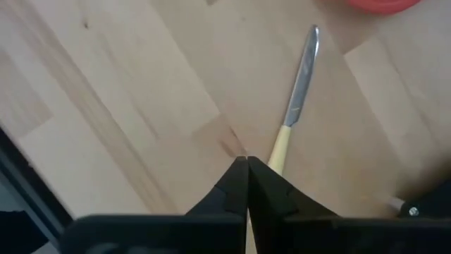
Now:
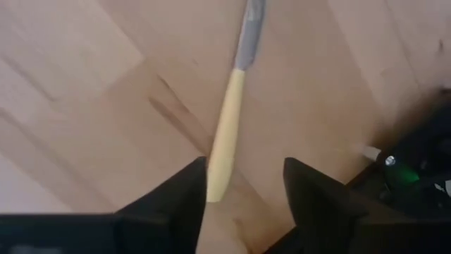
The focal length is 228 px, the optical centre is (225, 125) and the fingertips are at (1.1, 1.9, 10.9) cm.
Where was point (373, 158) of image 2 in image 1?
[398, 207]
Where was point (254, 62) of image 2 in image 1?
[298, 121]
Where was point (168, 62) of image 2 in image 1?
[236, 117]
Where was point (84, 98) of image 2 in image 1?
[177, 137]
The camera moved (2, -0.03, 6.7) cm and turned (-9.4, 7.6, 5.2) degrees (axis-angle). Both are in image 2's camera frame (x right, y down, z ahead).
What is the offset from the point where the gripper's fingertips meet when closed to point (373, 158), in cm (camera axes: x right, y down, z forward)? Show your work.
Same point in image 1: (398, 207)
Lens distortion: small
Corrected for the turn = (398, 207) rotated by (9.4, -7.6, -5.2) degrees = (354, 149)
Shift in x = 354 - 373 = -19 px
Pixels from centre = 354 - 225 = 129 px
Depth = (focal length × move right - pixels from centre × move ahead) / shift = (228 × 2 - 129 × 6.7) / (-19) = (456 - 864.3) / (-19) = -408.3 / (-19) = 21.5 cm
Right of the camera ≈ 14.2 cm
Down from the camera ≈ 3.2 cm
Offset = (right, down, depth) - fingertips = (14.2, 3.2, 21.5) - (1.1, 1.9, 10.9) = (13.1, 1.3, 10.6) cm
Is that point where the fingertips would close? no
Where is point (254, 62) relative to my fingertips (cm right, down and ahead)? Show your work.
Same point in image 1: (298, 121)
Lens distortion: small
Corrected for the turn = (298, 121) rotated by (9.4, -7.6, -5.2) degrees = (264, 79)
Shift in y = 79 - 62 = 17 px
Pixels from centre = 79 - 125 = -46 px
Depth = (focal length × move down - pixels from centre × move ahead) / shift = (228 × (-0.03) - (-46) × 6.7) / 17 = (-6.84 - (-308.2)) / 17 = 301.36 / 17 = 17.7 cm
Right of the camera = (x - centre x) × depth / focal length = (254 - 225) × 17.7 / 228 = 2.3 cm
Down from the camera = (y - centre y) × depth / focal length = (62 - 125) × 17.7 / 228 = -4.9 cm
Offset = (right, down, depth) - fingertips = (2.3, -4.9, 17.7) - (1.1, 1.9, 10.9) = (1.2, -6.8, 6.8) cm
Is that point where the fingertips would close? no
